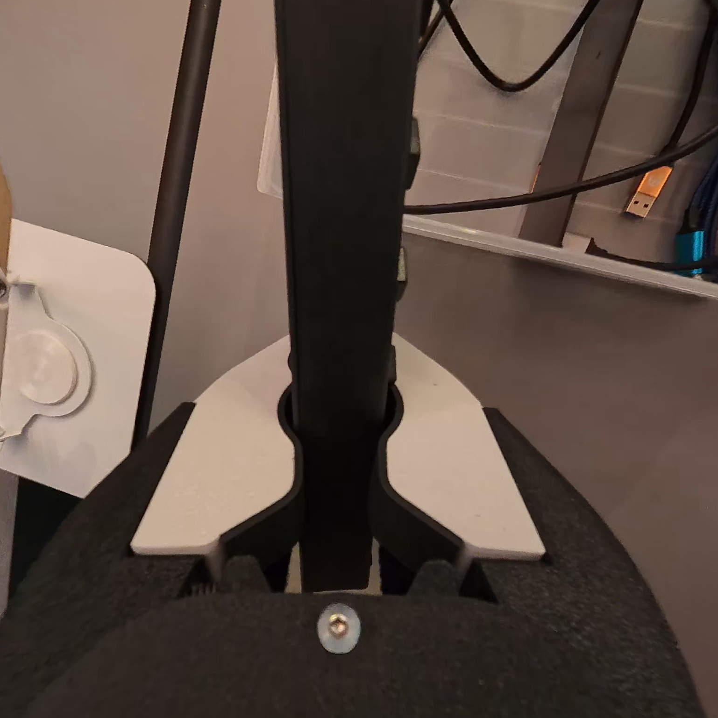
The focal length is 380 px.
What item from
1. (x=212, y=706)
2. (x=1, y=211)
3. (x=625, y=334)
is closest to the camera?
(x=212, y=706)

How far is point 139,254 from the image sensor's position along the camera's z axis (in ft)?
0.955

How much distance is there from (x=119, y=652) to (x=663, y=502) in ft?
1.153

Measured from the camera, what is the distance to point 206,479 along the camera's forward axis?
2.84 inches

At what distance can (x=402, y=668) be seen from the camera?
0.045m

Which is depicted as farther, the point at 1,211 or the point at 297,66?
the point at 1,211

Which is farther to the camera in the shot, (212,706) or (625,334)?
(625,334)

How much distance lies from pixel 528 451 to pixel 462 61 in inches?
10.52

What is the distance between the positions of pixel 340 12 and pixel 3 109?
1.272ft

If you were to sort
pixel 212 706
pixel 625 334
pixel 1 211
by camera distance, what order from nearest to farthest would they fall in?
1. pixel 212 706
2. pixel 1 211
3. pixel 625 334

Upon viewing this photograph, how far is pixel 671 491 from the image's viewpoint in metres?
0.280

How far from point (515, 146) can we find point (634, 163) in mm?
73

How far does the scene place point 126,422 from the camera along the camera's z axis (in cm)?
31.3

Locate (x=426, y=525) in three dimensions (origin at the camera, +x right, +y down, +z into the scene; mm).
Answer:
(12, 29, 66)

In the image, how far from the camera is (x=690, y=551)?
0.286 metres

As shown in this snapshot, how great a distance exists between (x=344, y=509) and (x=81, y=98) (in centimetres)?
35.8

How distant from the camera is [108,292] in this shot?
0.295 m

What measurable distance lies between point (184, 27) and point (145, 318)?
20.8cm

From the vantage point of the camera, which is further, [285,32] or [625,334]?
[625,334]

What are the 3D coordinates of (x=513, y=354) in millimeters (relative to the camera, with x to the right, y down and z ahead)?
(110, -3, 276)

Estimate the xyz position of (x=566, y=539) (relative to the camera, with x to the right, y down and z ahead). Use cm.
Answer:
(3.5, 3.1, 6.6)

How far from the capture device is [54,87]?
0.276 metres

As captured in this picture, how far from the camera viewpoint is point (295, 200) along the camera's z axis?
2.40 inches
